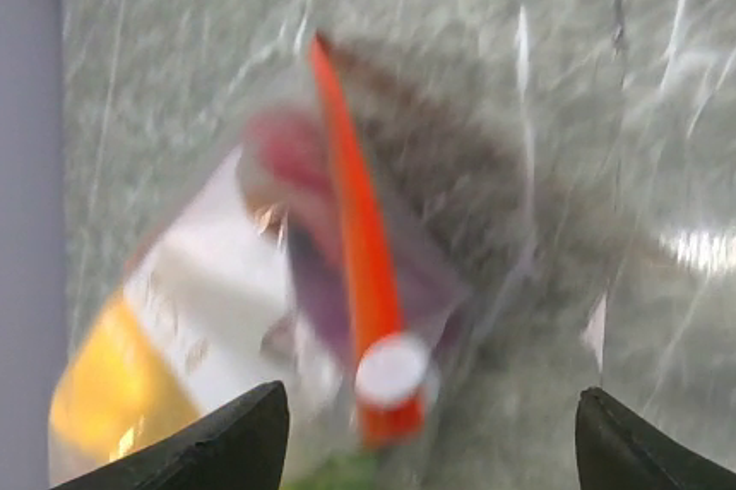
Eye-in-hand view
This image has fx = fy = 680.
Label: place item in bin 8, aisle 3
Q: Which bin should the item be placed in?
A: Bin 8
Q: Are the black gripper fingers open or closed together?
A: The gripper fingers are open, with a wide gap between them.
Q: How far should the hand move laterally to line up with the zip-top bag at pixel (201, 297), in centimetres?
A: 6.3 centimetres left
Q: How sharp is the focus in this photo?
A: Blurry and soft
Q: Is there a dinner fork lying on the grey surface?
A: No, there is no dinner fork in view.
